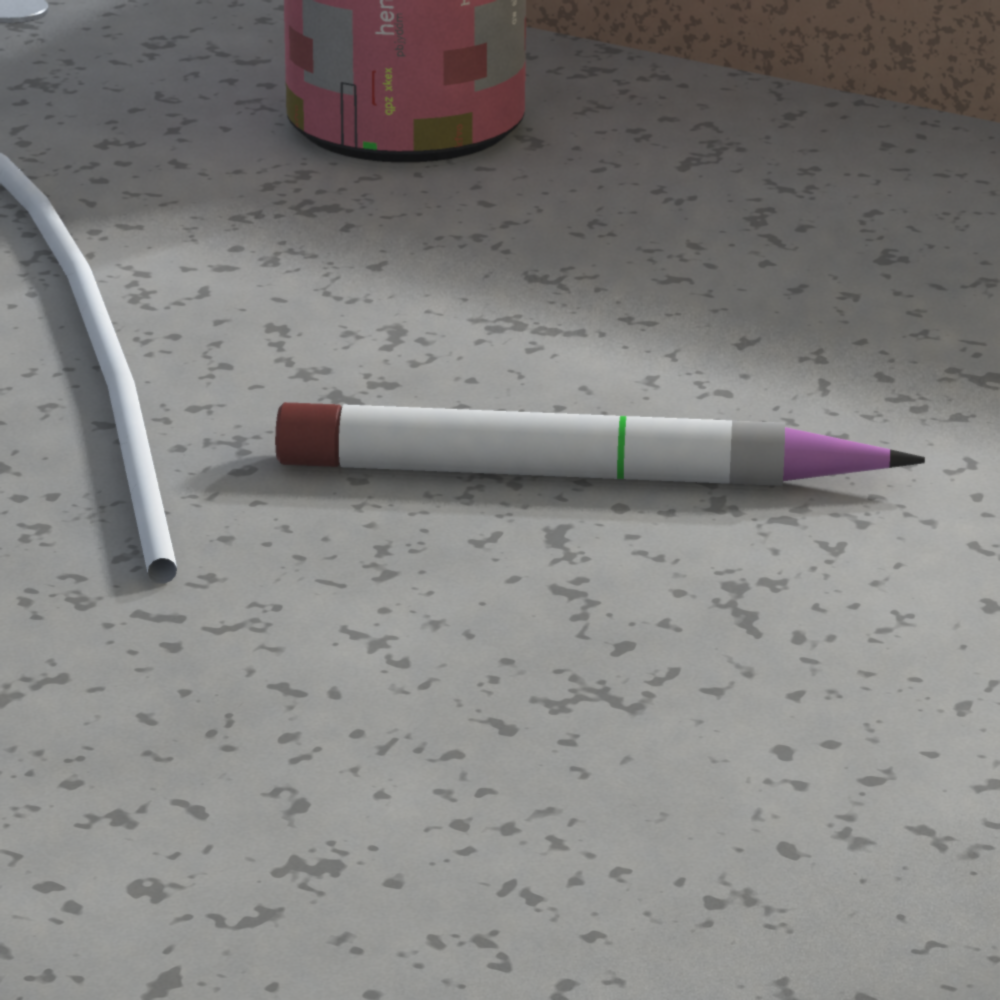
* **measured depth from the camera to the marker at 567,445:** 28 in
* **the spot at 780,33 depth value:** 37 in
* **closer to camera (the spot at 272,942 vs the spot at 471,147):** the spot at 272,942
